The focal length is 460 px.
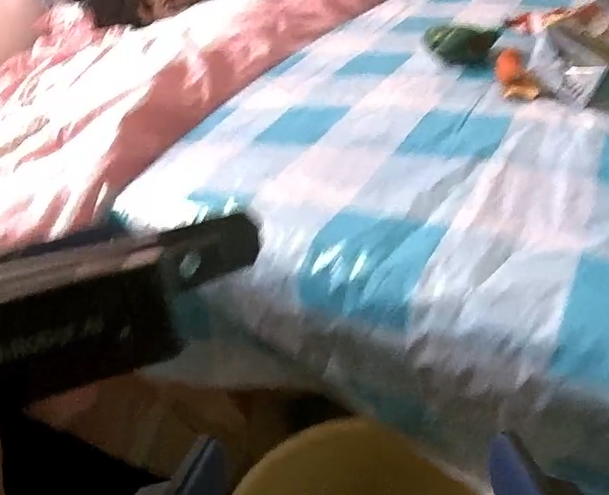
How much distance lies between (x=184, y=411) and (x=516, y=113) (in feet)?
1.19

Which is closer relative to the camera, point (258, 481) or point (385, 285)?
point (385, 285)

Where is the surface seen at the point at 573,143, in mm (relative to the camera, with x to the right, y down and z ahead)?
(138, -61, 206)

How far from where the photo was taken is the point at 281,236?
217 millimetres

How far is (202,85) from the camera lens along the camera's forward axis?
406 mm

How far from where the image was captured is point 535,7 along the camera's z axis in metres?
0.39

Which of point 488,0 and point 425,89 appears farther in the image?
point 488,0

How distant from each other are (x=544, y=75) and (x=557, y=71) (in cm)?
1.3

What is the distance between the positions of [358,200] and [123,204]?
185 millimetres

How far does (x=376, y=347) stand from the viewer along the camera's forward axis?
0.18m

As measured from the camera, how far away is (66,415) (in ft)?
0.97

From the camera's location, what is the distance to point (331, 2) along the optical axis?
51.6cm

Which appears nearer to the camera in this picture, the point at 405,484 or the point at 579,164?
the point at 579,164

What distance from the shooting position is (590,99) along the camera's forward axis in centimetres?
22.5

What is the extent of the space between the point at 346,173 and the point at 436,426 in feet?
0.46

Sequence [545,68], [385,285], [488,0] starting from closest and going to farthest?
[385,285], [545,68], [488,0]

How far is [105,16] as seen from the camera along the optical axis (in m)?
1.08

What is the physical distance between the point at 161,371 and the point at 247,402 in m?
0.15

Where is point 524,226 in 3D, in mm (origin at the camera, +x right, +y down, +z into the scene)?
(89, -11, 171)

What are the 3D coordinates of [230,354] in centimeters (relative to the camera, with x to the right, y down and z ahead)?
(-5.8, 8.1, 34.2)

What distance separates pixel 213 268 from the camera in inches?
4.67

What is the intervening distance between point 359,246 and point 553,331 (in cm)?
8.8

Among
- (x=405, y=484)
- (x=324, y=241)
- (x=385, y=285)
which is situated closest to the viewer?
(x=385, y=285)
